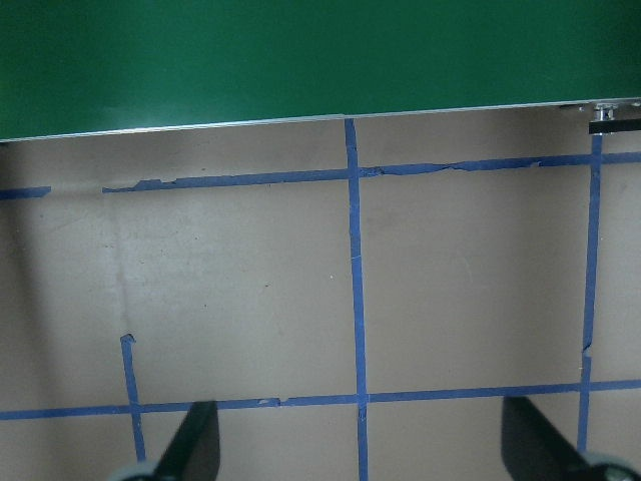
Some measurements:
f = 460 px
From where the picture was taken, pixel 207,16 is about 36.6 centimeters away.
Pixel 616,326 appears at a camera distance of 48.5 centimeters.
Seen from the camera, pixel 410,408 lies at a depth of 50.3 centimeters.
Pixel 451,458 sits 51.3 centimeters from the camera.
